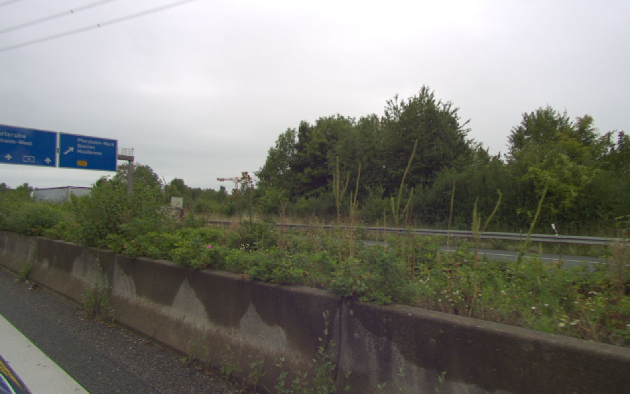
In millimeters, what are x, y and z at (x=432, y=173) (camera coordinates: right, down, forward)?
(9634, -1872, 32188)

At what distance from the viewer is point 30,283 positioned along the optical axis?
761 centimetres

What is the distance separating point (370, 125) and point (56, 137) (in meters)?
38.0

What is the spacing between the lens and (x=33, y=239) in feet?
27.7

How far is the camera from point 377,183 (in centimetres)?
3471

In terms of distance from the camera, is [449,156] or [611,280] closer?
[611,280]

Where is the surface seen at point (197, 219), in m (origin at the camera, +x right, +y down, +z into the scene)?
(-2.24, 0.42, 7.70)

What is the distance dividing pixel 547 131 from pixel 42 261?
1175 inches

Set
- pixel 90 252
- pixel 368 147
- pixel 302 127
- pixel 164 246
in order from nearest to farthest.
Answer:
pixel 164 246 → pixel 90 252 → pixel 368 147 → pixel 302 127

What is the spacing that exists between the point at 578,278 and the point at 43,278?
11405 millimetres

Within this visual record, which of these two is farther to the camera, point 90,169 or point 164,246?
point 90,169

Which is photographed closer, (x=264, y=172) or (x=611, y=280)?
(x=611, y=280)

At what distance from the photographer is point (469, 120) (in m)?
32.5

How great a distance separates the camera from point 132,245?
220 inches

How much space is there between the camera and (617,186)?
62.2 ft

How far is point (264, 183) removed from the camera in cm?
5179

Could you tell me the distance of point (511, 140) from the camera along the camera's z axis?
1184 inches

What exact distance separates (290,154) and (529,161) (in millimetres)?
31427

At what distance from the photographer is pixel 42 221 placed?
8.61m

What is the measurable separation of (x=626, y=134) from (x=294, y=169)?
38.2 m

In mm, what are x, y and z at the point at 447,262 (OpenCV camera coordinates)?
(4207, 2007, 12436)

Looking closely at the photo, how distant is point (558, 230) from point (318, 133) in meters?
27.2

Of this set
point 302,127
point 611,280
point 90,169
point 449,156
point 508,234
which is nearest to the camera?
point 611,280
